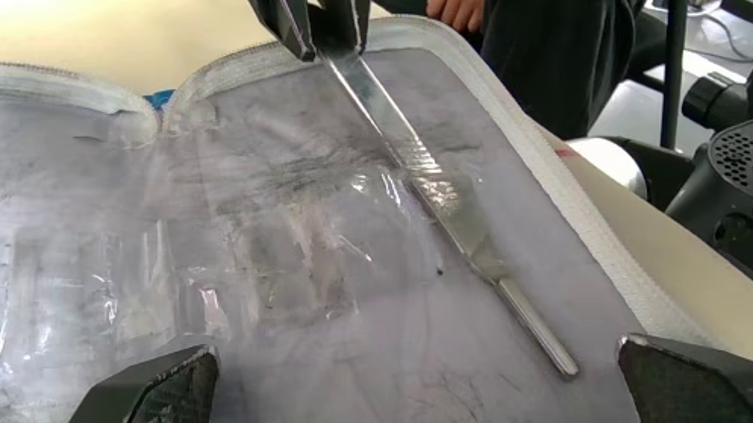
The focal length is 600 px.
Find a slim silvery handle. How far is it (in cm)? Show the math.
Location: (508, 287)
Endpoints: (501, 279), (573, 376)
Span in pixels = √((573 − 501)² + (376 − 279)²) = 121 px
Actual span ≈ 2.2 cm
Depth = focal length × actual span ÷ span in pixels = 600 × 2.2 ÷ 121 = 10.9 cm
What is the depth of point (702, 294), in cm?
11.5
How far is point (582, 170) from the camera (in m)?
0.14
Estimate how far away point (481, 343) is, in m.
0.10
